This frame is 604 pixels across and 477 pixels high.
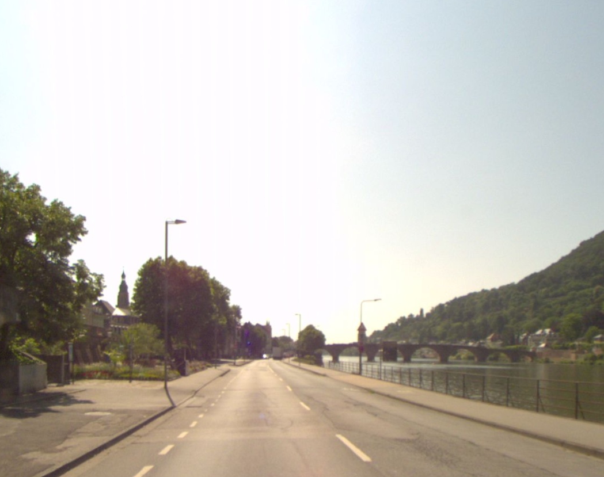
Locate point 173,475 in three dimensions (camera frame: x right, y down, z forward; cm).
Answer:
(-191, 345, 706)

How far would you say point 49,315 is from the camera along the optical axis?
19538mm

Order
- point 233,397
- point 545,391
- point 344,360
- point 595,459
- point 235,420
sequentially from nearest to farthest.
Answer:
1. point 595,459
2. point 235,420
3. point 545,391
4. point 233,397
5. point 344,360

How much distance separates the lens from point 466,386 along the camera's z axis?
22.1 metres

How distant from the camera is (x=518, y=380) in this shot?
58.3 feet

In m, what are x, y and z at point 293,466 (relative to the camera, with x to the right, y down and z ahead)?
(-0.12, 3.50, 7.58)

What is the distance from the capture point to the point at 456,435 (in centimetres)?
1190

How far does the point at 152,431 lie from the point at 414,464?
23.1 ft

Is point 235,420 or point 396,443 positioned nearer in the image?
point 396,443

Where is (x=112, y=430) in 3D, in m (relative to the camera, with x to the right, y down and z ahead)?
(-4.50, 4.47, 11.43)

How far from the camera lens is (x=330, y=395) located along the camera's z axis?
23.7 m

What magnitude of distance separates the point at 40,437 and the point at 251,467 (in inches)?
213

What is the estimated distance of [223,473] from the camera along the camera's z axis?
23.5 ft

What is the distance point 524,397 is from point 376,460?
10956 millimetres

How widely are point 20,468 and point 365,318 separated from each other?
38.9 m

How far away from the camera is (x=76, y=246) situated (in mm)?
19306

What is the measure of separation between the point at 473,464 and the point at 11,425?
406 inches

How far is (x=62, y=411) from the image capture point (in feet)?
47.5

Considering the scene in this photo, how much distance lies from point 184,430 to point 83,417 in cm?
352

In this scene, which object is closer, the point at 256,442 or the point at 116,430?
the point at 256,442

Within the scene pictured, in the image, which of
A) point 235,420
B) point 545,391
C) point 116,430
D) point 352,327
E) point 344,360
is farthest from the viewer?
point 344,360

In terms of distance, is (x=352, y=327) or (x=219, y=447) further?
(x=352, y=327)

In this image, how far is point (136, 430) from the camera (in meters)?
11.6
